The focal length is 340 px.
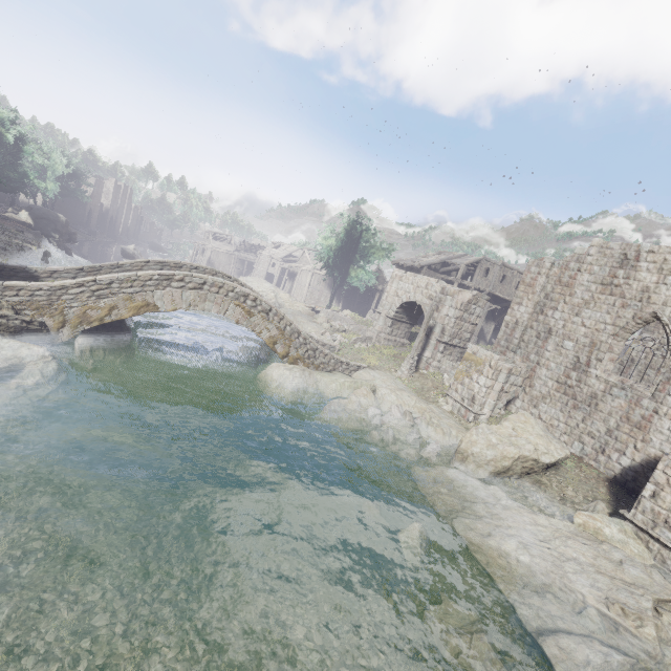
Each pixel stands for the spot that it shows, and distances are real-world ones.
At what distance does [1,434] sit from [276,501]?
7649mm

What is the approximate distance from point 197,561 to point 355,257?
39.5 metres

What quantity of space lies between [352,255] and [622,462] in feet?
115

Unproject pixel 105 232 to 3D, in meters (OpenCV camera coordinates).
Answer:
(-52.26, -23.45, 76.19)

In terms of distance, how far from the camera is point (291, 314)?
33156 mm

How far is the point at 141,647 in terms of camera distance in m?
5.74

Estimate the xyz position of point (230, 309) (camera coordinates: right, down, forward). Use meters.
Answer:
(-5.15, -1.26, 16.41)

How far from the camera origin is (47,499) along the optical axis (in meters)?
7.84

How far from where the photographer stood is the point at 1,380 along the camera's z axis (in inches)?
410

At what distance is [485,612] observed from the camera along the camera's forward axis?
8016 millimetres

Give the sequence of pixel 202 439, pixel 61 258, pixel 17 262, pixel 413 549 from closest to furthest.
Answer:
pixel 413 549 < pixel 202 439 < pixel 17 262 < pixel 61 258

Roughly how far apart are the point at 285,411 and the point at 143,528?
8.19 metres

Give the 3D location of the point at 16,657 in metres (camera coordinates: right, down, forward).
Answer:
(-4.89, 4.94, 5.14)

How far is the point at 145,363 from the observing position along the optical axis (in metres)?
16.5

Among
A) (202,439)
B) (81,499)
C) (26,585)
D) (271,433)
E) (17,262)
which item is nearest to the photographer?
(26,585)

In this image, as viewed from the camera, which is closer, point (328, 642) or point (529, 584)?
point (328, 642)

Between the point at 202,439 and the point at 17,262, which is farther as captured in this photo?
the point at 17,262

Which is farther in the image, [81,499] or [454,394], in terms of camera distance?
[454,394]

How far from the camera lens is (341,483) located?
11578 millimetres

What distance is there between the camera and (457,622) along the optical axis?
7.45 m

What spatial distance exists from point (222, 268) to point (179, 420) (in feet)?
218

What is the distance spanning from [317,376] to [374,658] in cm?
1300

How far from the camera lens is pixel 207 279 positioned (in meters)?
15.5
